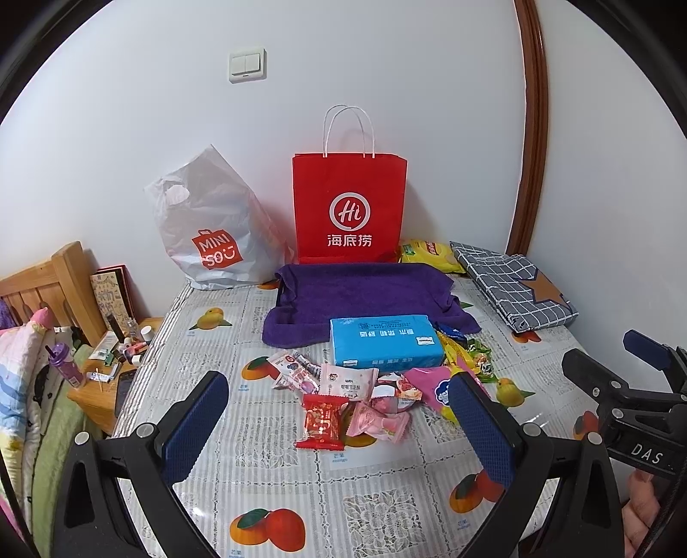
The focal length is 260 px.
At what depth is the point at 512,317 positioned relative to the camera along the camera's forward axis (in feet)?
1.468

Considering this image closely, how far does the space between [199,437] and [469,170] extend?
31.07 inches

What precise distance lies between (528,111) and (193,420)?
0.959m

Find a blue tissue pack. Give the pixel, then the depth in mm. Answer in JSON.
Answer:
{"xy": [385, 341], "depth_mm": 355}

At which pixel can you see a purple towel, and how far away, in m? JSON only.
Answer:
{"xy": [365, 292], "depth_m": 0.553}

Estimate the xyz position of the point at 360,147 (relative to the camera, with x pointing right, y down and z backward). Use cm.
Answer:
(5.2, -36.4, -56.1)

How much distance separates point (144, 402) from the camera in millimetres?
300

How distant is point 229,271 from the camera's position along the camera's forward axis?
1.747 feet

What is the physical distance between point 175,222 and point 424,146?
1.986 ft

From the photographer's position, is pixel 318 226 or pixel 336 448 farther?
pixel 318 226

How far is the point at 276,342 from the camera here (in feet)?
1.362

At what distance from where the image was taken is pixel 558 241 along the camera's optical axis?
545 mm

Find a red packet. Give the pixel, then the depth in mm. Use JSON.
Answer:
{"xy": [323, 420], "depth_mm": 286}

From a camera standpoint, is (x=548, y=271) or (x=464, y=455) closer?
(x=464, y=455)

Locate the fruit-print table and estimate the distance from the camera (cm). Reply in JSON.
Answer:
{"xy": [301, 494], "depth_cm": 23.0}

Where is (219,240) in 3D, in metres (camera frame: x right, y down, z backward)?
(-0.242, -0.118, -0.487)

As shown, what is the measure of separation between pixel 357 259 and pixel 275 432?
40.8cm

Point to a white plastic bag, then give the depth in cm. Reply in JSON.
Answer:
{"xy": [211, 231], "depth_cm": 46.0}

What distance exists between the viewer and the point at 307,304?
51.5 centimetres

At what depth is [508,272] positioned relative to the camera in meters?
0.624

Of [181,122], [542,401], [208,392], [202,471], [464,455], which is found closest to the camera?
[208,392]

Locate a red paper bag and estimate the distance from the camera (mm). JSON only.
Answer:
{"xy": [349, 210], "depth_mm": 524}

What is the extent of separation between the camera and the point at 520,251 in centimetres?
71.2
